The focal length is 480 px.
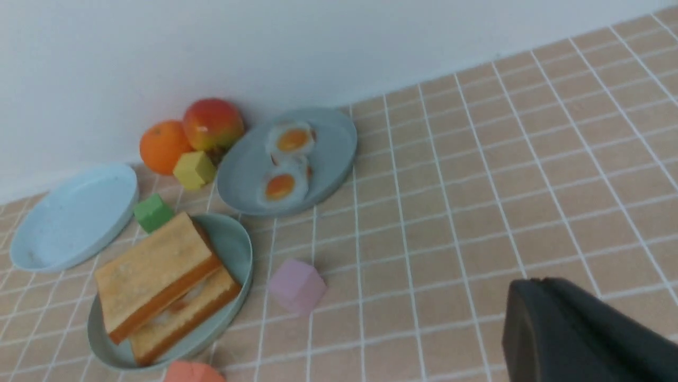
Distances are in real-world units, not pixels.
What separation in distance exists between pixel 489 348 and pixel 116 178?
0.571m

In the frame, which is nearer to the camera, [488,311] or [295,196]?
[488,311]

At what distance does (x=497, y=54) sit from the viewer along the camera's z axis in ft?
2.054

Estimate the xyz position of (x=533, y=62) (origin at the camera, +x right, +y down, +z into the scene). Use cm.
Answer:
(22.8, -17.0, 59.7)

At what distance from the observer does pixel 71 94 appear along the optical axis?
657 millimetres

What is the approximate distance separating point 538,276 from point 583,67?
29.5 centimetres

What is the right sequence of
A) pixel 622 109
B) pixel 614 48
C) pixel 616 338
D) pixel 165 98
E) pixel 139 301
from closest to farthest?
pixel 616 338 → pixel 139 301 → pixel 622 109 → pixel 614 48 → pixel 165 98

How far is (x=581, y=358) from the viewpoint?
0.085 m

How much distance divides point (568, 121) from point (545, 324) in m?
0.473

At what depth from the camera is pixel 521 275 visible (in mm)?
405

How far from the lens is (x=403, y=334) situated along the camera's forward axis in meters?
0.401

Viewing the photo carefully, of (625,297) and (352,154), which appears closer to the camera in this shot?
(625,297)

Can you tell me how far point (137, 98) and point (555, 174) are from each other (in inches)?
21.31

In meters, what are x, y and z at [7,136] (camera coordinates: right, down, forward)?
(-0.499, -0.092, 0.702)

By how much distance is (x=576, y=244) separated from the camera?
1.342 feet

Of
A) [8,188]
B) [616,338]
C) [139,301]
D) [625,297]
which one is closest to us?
[616,338]

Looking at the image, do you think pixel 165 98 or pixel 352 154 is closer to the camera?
pixel 352 154

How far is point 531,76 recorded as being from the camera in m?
0.581

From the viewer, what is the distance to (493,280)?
1.342ft

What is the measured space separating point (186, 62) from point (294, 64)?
0.140 m

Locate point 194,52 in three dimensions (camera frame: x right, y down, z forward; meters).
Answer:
(-0.198, -0.188, 0.617)

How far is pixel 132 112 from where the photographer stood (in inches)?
26.78

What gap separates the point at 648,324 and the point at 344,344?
230 millimetres
